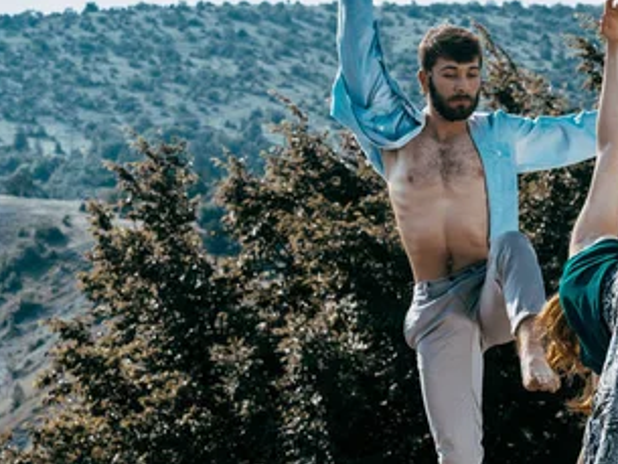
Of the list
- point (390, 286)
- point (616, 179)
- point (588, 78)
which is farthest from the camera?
point (588, 78)

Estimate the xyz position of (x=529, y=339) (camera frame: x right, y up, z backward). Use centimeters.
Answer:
(82, -40, -490)

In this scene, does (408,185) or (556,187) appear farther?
(556,187)

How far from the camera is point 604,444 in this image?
13.6 feet

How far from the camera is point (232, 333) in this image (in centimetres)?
2056

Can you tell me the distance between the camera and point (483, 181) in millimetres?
5925

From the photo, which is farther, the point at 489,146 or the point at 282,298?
the point at 282,298

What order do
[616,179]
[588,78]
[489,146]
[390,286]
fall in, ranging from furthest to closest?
[588,78]
[390,286]
[489,146]
[616,179]

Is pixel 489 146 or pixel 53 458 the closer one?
pixel 489 146

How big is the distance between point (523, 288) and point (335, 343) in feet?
43.2

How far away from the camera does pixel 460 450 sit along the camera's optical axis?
5.94 meters

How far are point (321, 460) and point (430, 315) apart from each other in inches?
484

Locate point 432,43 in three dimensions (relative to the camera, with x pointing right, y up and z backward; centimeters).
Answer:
(54, 83, -581)

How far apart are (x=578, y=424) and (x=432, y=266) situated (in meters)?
12.5

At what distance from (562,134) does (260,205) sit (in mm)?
17688

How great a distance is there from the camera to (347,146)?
22902 mm

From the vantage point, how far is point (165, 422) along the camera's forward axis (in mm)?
19382

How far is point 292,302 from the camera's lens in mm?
22209

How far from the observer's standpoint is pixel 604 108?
478cm

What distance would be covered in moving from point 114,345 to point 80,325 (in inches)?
56.9

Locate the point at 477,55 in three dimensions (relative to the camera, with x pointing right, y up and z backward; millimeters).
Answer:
(741, 776, -5822)

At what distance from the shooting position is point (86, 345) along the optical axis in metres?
22.6

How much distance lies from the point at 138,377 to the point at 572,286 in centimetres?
1693
